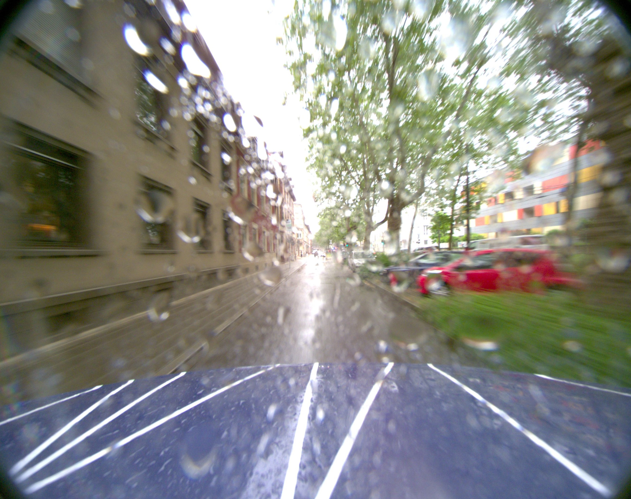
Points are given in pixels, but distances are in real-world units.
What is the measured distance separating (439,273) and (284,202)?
83.9 feet

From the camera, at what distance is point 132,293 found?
5.20m

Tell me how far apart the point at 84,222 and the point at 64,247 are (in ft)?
1.85

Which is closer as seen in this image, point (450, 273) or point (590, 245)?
point (590, 245)

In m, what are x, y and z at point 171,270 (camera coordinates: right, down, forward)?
(-4.42, 0.55, 6.74)

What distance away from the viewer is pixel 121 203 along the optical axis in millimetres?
5111

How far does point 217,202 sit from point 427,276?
8920 millimetres

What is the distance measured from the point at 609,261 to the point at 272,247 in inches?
796

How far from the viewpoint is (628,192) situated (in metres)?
2.83

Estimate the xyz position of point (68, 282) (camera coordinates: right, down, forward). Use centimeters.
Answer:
(-444, 54, 396)

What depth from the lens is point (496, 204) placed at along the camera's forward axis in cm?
3389

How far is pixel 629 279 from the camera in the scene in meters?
2.84

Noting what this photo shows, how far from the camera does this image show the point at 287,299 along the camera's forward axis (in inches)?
308

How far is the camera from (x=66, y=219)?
4.15 meters

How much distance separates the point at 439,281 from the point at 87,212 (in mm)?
8318

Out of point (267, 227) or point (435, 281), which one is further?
point (267, 227)

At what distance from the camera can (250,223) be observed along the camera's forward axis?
1456 centimetres

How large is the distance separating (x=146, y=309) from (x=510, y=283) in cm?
913

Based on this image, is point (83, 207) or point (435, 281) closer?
point (83, 207)

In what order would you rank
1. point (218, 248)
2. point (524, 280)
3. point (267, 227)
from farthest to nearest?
point (267, 227) > point (218, 248) > point (524, 280)

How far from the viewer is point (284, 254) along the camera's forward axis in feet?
92.2

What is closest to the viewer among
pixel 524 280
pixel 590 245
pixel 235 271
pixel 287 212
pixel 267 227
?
pixel 590 245

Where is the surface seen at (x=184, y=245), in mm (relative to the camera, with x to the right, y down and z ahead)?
(-4429, -227, 7430)
